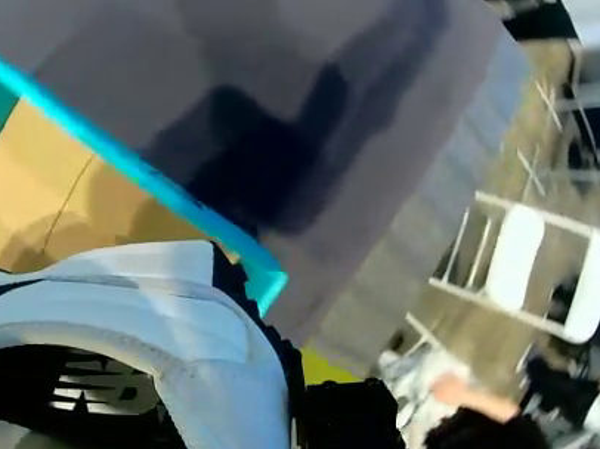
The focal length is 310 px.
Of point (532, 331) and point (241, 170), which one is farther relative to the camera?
point (532, 331)

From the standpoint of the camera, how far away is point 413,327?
4.519 ft

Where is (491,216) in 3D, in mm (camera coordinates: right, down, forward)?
(1017, -48, 1436)

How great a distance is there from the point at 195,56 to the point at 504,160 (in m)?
1.722

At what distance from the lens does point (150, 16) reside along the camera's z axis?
0.286 m

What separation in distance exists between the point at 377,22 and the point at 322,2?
8.4 cm

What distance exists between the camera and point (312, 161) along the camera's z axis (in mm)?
365

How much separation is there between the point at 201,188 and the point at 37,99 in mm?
202

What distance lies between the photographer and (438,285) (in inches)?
53.93

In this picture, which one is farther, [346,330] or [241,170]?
[346,330]

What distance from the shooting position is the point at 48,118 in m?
0.262

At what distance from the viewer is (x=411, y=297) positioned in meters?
0.433

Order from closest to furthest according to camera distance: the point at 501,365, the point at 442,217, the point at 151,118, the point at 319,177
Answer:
the point at 151,118 < the point at 319,177 < the point at 442,217 < the point at 501,365

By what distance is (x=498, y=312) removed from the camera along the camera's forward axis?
157.9cm

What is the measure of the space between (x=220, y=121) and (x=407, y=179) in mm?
252

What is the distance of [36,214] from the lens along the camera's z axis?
0.269 metres

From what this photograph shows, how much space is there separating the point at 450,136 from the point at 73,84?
0.517m

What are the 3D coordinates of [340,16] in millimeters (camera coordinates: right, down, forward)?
(60, -281, 355)

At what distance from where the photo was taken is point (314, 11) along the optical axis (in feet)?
1.127

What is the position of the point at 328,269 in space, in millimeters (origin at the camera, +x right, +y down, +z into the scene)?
(36, 56, 386)

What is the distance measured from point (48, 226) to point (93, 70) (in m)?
0.193

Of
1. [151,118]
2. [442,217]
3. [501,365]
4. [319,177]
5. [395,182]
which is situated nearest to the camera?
[151,118]
